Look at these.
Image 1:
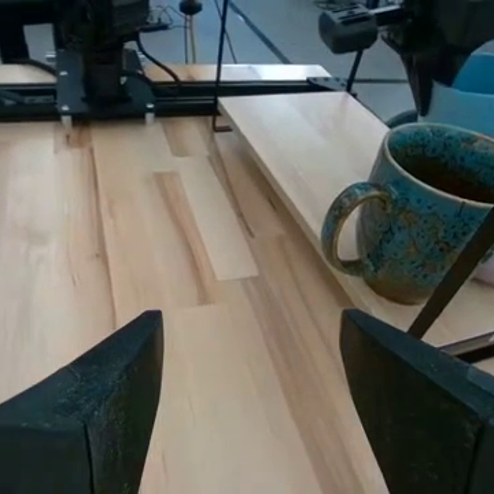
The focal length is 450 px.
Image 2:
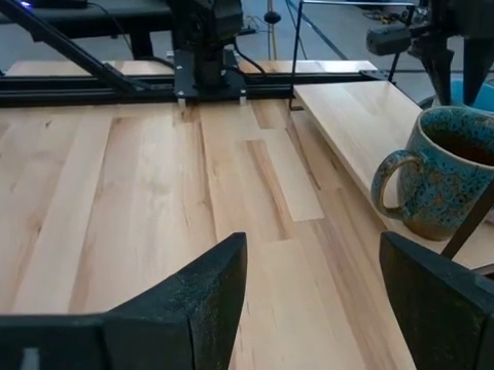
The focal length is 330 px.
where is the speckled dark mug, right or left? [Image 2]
right
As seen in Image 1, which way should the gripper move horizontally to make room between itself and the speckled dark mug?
left
